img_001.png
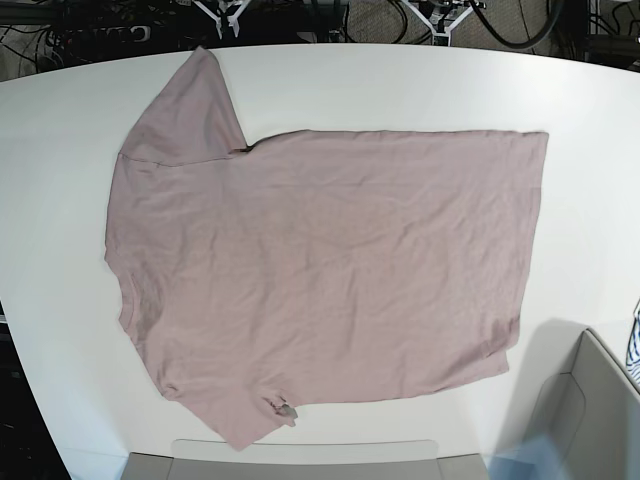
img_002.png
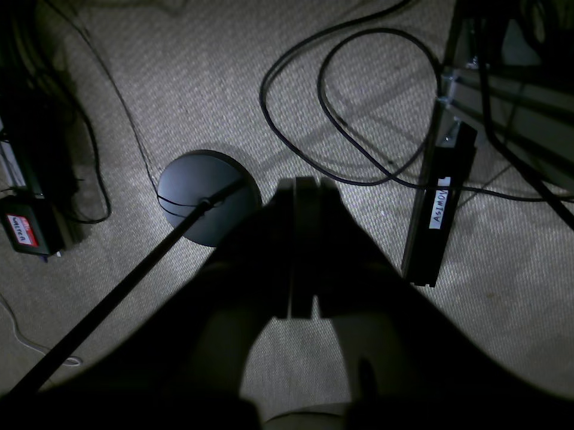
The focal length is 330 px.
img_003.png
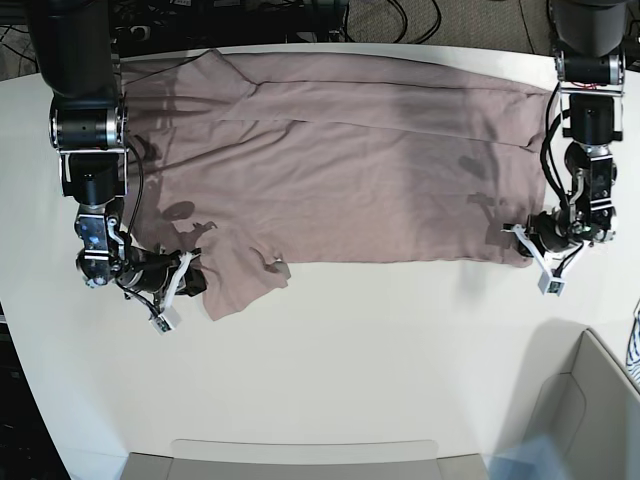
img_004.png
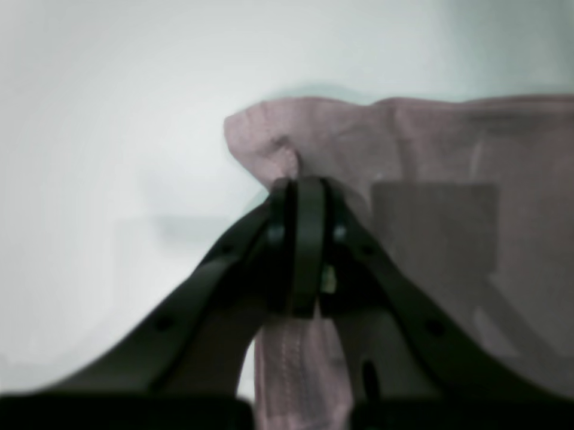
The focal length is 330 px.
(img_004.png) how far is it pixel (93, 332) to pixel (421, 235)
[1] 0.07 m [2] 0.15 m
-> 2
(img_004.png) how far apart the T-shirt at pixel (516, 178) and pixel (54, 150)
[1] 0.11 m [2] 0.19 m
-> 2
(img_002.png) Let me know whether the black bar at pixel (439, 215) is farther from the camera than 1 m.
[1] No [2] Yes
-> 1
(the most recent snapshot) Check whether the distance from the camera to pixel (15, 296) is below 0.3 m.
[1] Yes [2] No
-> 1
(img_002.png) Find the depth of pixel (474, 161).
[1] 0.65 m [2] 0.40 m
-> 1
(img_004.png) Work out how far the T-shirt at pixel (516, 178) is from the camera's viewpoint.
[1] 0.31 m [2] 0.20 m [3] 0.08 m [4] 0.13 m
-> 4
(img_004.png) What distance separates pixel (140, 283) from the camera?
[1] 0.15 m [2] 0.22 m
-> 1
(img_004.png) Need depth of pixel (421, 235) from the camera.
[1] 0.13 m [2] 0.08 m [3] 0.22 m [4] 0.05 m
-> 1
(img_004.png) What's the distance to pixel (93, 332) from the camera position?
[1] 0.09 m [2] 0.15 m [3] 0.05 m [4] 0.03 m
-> 2
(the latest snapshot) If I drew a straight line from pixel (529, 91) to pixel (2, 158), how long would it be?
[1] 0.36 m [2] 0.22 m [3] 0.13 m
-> 2
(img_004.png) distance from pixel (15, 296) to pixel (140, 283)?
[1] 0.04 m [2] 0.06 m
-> 2
